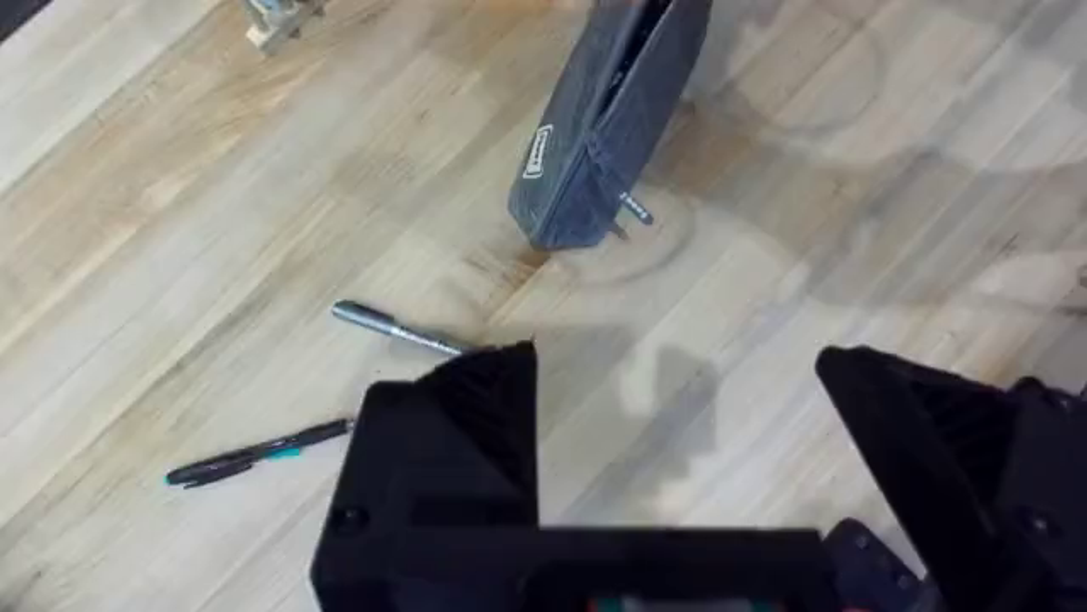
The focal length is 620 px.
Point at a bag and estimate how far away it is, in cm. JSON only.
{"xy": [639, 43], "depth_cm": 38.5}
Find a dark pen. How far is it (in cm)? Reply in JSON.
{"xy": [228, 464], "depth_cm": 43.2}
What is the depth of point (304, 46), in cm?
47.4
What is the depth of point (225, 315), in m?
0.451
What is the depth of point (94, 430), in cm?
43.9
